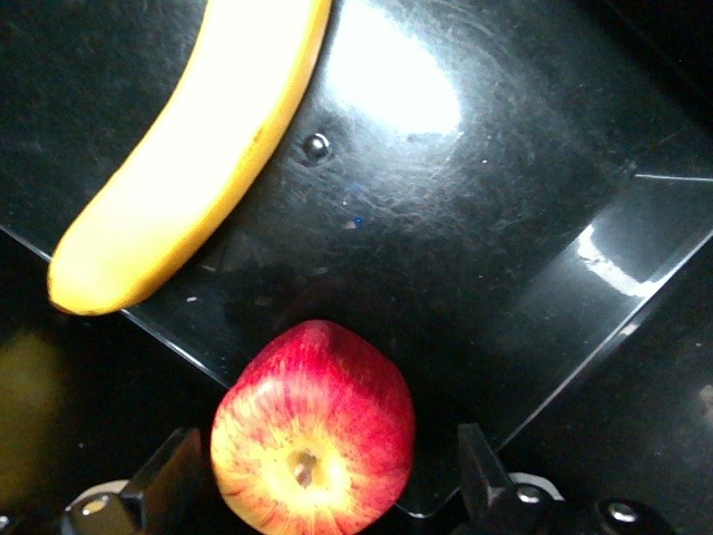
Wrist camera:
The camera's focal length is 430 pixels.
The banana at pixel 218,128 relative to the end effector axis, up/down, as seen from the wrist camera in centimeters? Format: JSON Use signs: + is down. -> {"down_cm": -11.0}
